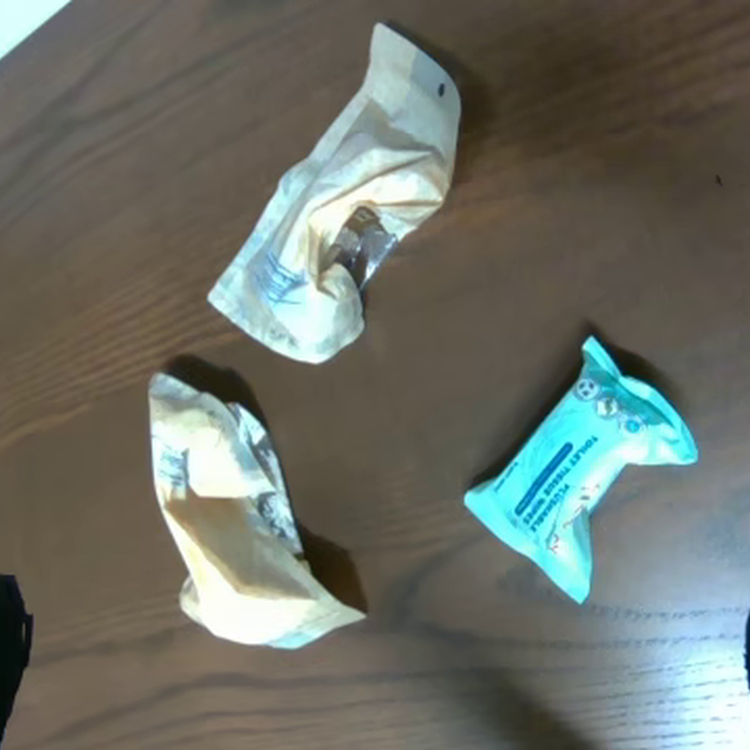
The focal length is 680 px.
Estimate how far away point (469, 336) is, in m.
0.427
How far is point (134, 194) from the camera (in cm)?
55.6
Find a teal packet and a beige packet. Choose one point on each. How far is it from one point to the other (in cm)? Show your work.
Teal packet: at (615, 426), depth ≈ 34.4 cm
Beige packet: at (373, 169), depth ≈ 40.4 cm
Difference in the image plane ≈ 19.1 cm
Depth difference = 40.4 − 34.4 = 6.0 cm
Straight-line distance = √(difference in the image plane² + depth difference²) = √(19.1² + 6.0²) = 20.0 cm
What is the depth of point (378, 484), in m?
0.451
